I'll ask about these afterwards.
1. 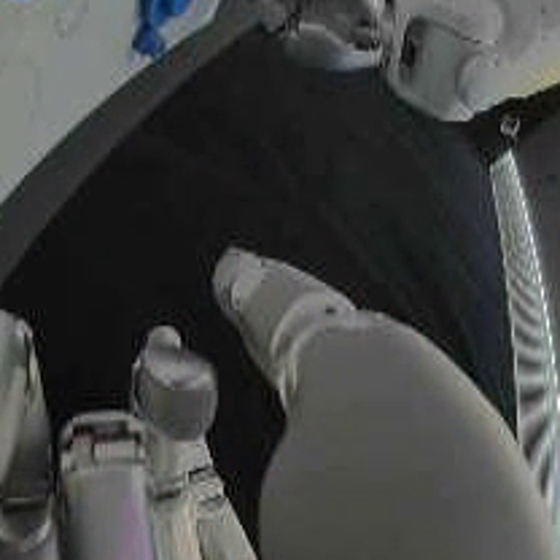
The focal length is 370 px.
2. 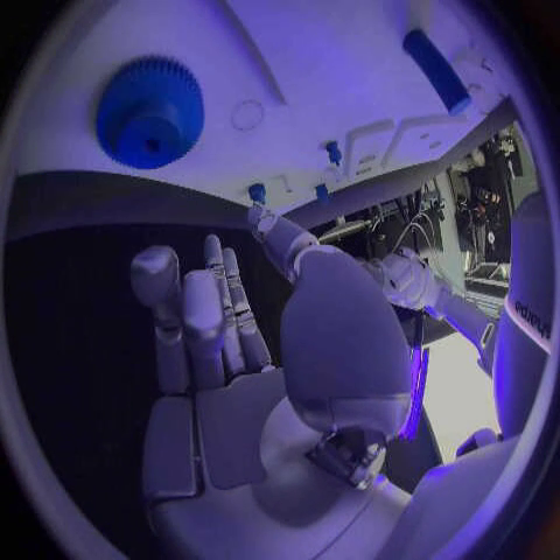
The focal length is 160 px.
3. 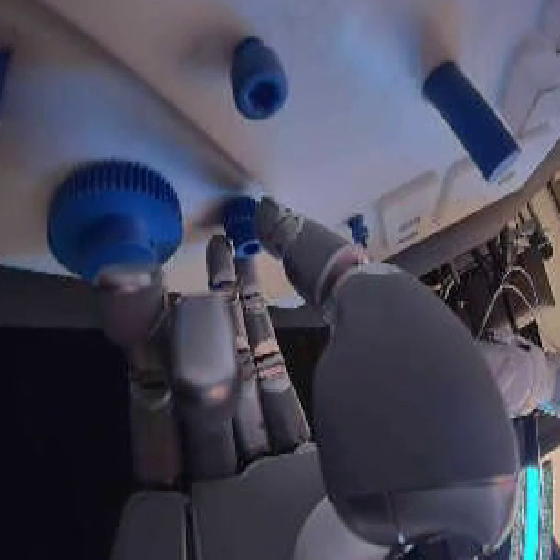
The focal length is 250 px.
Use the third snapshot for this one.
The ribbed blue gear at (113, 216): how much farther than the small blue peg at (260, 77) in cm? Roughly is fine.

4

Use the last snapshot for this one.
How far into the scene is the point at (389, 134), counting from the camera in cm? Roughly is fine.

11

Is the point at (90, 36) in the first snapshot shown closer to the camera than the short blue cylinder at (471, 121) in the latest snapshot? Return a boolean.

false

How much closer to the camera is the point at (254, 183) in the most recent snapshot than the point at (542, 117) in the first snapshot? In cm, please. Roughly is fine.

242

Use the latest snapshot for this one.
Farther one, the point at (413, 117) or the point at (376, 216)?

point at (376, 216)

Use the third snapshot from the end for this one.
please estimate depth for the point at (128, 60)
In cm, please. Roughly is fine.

27

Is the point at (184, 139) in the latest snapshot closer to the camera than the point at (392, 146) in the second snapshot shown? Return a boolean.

true

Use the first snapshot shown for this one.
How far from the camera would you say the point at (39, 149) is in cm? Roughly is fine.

22

